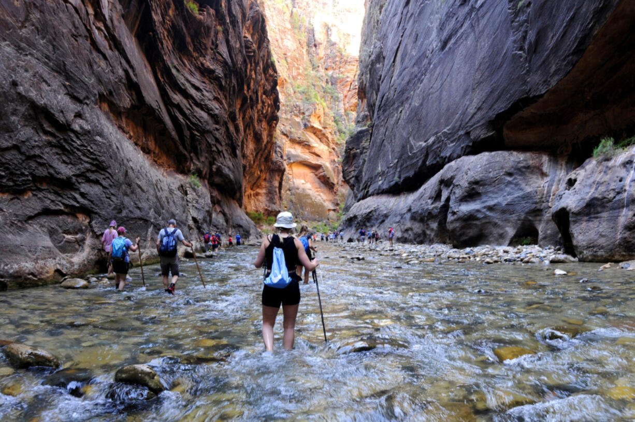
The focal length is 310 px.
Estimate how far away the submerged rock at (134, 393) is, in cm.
237.7
